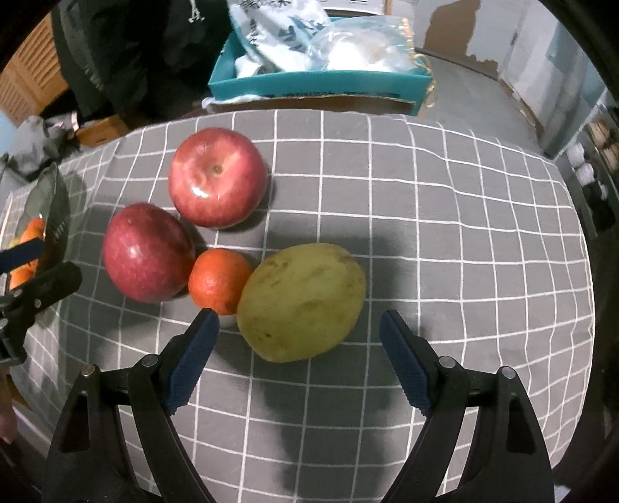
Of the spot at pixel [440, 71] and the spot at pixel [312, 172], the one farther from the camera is the spot at pixel [440, 71].
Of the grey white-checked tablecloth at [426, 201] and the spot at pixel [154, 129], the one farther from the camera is the spot at pixel [154, 129].
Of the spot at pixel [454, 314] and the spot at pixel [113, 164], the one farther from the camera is the spot at pixel [113, 164].
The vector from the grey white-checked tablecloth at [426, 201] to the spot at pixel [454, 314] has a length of 95 mm.
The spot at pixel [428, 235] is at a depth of 172 mm.
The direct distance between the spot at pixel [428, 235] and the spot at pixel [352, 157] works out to 89 mm.
